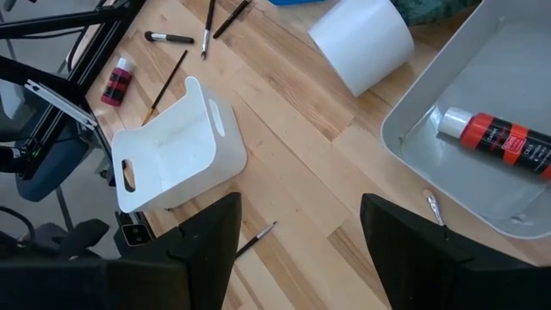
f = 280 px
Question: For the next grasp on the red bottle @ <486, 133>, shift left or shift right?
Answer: Right.

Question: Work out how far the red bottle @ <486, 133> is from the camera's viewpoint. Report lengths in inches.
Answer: Around 10.0 in.

